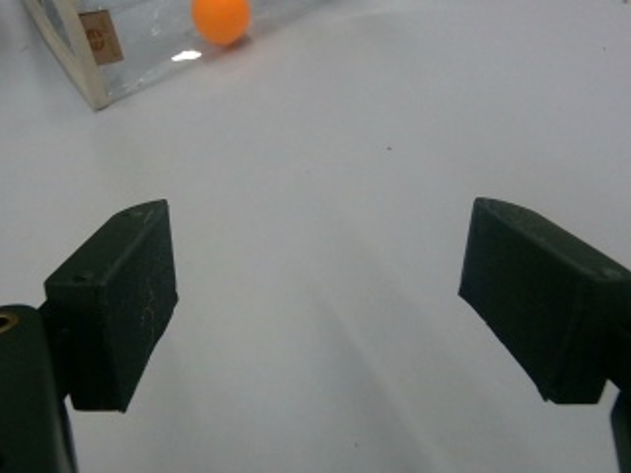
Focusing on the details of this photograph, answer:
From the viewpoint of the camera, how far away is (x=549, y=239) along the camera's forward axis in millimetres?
83

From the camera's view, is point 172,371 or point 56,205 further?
point 56,205

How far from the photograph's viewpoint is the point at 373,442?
0.529 feet

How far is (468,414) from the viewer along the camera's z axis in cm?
16.4

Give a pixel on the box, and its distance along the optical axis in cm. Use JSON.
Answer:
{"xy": [93, 46], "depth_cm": 25.7}

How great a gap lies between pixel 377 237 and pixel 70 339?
159 millimetres

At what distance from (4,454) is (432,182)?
0.689 feet

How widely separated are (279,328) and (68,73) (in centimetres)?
26.3

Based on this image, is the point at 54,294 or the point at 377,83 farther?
the point at 377,83

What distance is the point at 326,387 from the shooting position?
174 millimetres

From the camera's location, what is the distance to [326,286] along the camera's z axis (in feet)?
0.649

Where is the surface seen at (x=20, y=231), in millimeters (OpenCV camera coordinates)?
(-165, -3, 229)

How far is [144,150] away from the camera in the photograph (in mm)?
256

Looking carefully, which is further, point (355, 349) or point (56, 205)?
point (56, 205)

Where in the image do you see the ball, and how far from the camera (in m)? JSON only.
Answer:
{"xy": [221, 20], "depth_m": 0.283}

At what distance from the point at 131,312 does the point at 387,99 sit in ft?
0.736

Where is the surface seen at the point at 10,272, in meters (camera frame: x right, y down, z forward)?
(-0.160, 0.019, 0.215)

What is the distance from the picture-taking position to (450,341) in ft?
0.590

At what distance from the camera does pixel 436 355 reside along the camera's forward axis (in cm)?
17.7
